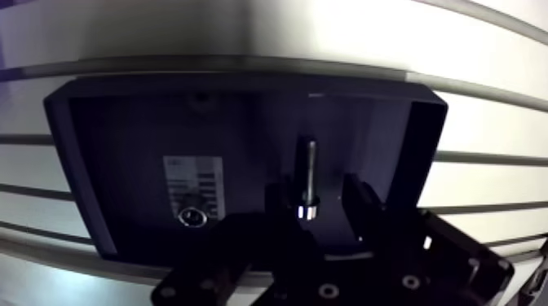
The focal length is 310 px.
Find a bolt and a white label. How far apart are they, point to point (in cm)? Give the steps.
Bolt: pixel (308, 175), depth: about 17.6 cm
White label: pixel (193, 183), depth: about 18.9 cm
Offset across the image: about 6.9 cm
Depth offset = 18.9 - 17.6 = 1.3 cm
Total distance = sqrt(offset across the image^2 + depth offset^2) = sqrt(6.9^2 + 1.3^2) = 7.0 cm
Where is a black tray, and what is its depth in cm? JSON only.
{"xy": [415, 138], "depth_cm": 16.4}
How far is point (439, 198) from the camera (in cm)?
20.9
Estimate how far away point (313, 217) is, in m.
0.187
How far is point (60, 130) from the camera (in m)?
0.144
